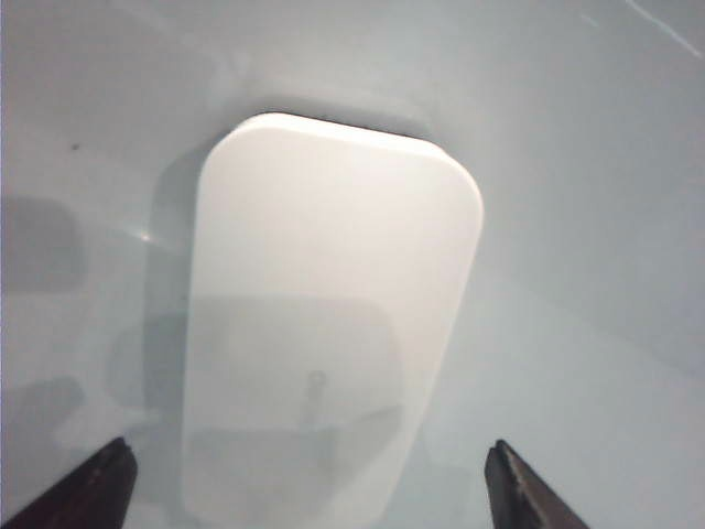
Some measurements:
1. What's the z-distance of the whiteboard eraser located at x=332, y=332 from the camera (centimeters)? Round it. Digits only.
13
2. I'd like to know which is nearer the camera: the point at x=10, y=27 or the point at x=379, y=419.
point at x=10, y=27
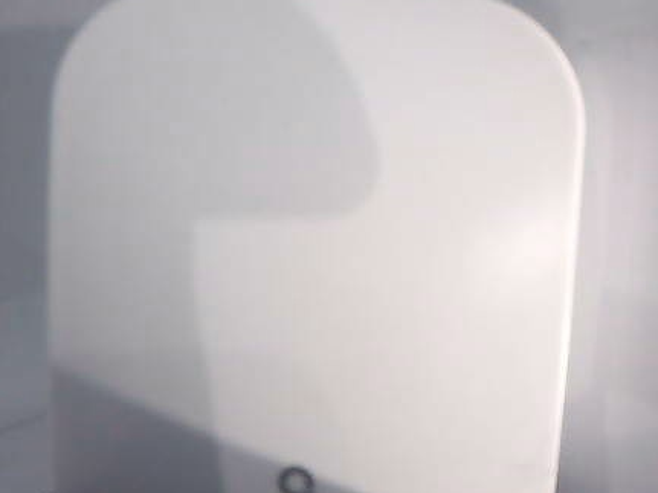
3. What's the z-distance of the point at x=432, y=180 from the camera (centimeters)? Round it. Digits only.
8
